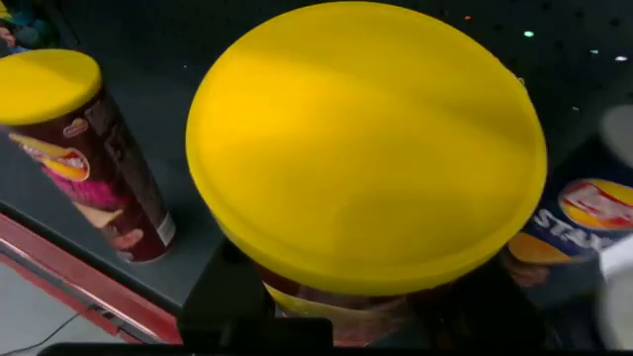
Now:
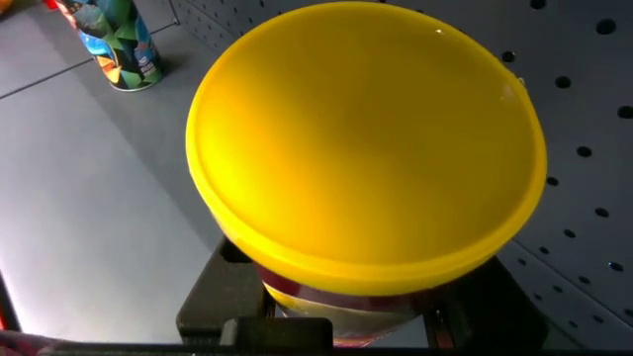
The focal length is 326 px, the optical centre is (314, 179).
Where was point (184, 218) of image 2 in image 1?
hidden
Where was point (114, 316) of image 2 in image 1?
hidden
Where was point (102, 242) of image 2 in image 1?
hidden
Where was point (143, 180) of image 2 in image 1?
hidden
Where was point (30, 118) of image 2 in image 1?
out of view
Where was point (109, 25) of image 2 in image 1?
[41, 39]
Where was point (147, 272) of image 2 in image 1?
hidden
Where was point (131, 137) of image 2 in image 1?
hidden
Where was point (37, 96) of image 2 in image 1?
out of view
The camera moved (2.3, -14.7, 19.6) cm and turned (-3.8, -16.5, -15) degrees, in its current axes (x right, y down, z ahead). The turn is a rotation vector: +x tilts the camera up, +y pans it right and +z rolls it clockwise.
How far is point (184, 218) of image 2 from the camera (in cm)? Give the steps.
Match in image 1: hidden, so can't triangulate
Depth ≈ 28.4 cm
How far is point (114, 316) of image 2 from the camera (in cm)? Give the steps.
Match in image 1: hidden, so can't triangulate
Depth ≈ 23.7 cm
